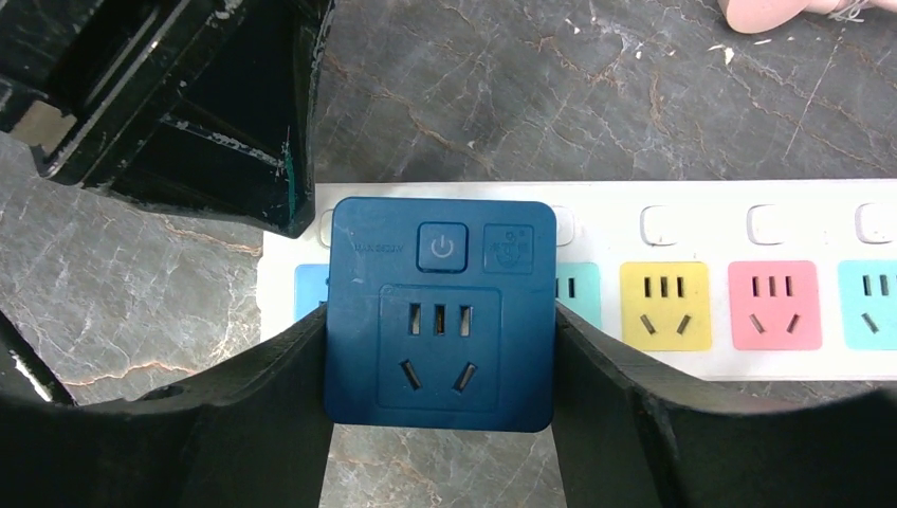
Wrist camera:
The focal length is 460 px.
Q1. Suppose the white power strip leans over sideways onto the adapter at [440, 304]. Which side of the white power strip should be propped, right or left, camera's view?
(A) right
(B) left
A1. B

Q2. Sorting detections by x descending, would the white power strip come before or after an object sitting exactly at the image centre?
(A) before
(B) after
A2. A

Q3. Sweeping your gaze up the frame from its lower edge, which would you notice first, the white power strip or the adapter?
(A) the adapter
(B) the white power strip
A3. A

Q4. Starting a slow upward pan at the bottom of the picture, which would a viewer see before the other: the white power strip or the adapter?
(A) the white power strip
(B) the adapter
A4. B

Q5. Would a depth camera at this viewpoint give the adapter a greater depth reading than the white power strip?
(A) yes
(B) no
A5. B

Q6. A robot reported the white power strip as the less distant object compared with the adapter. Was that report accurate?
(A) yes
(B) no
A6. B

